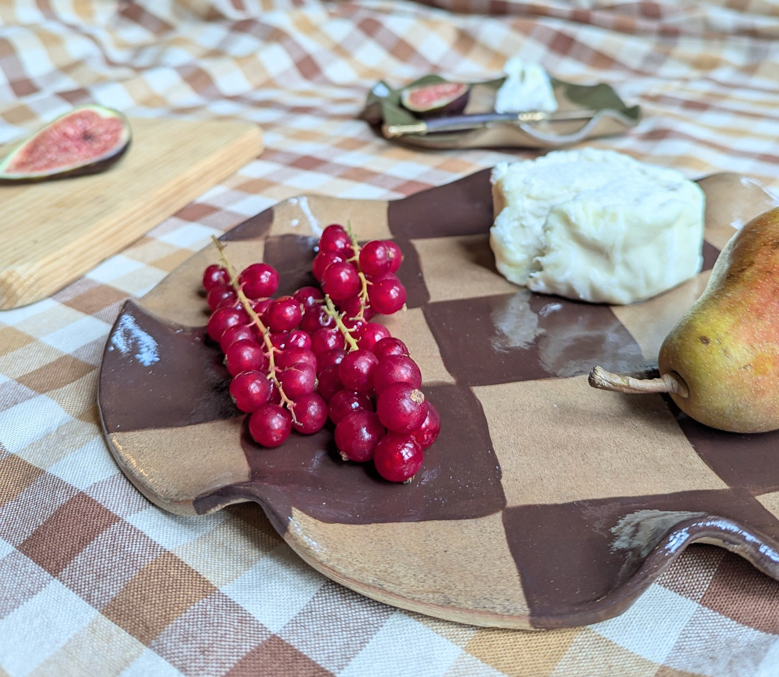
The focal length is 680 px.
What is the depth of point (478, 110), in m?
0.36
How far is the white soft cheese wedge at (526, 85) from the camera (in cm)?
37.1
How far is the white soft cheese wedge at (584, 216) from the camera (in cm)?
20.8
